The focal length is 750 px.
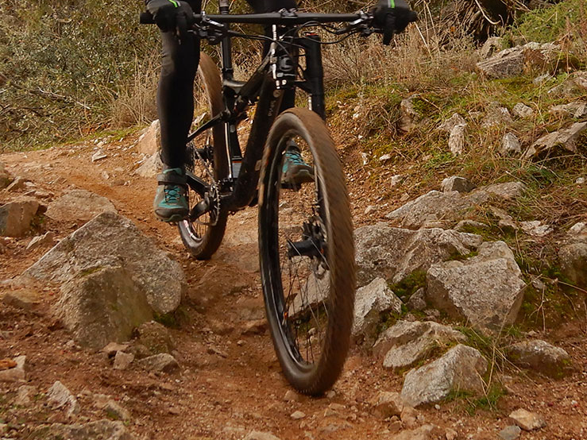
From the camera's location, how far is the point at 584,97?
15.7 ft

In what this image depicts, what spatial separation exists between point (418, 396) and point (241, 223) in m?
2.38

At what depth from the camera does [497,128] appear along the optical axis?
480cm

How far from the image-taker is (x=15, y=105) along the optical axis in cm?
1125

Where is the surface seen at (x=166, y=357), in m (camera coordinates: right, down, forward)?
(-0.52, 0.56, 3.24)

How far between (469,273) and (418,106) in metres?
2.62

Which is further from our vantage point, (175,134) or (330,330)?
(175,134)

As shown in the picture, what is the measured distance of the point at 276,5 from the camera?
368cm

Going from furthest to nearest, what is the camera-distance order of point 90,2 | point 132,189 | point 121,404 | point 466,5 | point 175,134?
1. point 90,2
2. point 466,5
3. point 132,189
4. point 175,134
5. point 121,404

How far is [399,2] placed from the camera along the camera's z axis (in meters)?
3.02

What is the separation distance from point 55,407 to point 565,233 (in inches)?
95.4

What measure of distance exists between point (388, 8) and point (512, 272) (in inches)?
51.7

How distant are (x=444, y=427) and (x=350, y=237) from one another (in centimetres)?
77

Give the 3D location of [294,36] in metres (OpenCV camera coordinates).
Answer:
(0.01, -0.81, 3.21)

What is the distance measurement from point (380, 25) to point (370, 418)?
1552mm

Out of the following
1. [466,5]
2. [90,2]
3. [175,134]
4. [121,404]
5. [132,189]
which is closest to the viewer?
[121,404]

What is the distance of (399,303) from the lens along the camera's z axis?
3466mm

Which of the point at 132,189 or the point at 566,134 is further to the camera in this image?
the point at 132,189

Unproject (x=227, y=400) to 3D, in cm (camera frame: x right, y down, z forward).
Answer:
(-25, 70, 306)

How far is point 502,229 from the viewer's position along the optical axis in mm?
3823

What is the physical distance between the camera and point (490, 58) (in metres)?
6.16

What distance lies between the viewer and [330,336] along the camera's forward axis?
281cm

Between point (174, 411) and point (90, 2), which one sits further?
point (90, 2)
